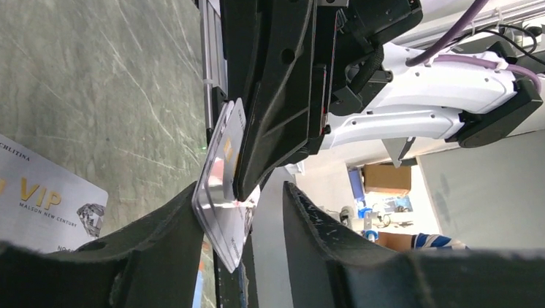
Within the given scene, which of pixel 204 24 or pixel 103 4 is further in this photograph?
pixel 204 24

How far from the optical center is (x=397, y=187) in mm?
2440

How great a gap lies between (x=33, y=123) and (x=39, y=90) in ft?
0.083

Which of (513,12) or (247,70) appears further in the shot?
(513,12)

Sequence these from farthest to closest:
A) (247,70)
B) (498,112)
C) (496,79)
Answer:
(498,112)
(496,79)
(247,70)

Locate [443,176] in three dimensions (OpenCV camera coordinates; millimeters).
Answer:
(1351, 183, 2559)

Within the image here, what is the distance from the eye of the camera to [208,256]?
1.212 ft

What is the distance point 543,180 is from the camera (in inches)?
93.37

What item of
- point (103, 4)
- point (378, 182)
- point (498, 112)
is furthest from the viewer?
point (378, 182)

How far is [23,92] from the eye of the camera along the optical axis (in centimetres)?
19.1

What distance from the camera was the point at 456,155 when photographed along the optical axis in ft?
8.439

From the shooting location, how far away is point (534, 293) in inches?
1.26

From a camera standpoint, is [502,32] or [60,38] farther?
[502,32]

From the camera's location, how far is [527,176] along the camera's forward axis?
7.878 feet

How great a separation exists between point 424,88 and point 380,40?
0.386 ft

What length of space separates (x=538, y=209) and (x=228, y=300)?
2771 millimetres

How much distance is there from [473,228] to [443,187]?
0.359 meters

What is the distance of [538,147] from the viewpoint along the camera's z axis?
2.431m

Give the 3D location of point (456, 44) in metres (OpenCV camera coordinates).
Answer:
(0.384, -0.228, 0.668)

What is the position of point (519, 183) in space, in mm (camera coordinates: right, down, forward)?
(1827, 219, 2404)

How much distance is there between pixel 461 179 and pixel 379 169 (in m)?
0.638

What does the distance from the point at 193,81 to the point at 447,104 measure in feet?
1.079

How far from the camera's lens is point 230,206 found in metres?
0.153
